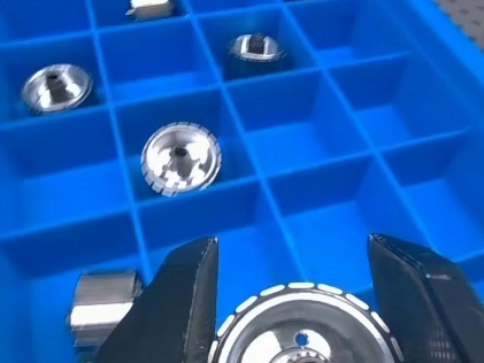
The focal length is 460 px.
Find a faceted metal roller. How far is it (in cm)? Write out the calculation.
Location: (182, 154)
Edge pixels: (142, 166), (219, 149)
Apparent size = √((219 − 142)² + (166 − 149)²) = 79 px
True size ≈ 3.5 cm
Depth = focal length × true size ÷ apparent size = 460 × 3.5 ÷ 79 = 20.4 cm
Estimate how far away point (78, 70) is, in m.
0.222
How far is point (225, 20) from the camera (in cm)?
24.5
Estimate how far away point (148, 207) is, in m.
0.177
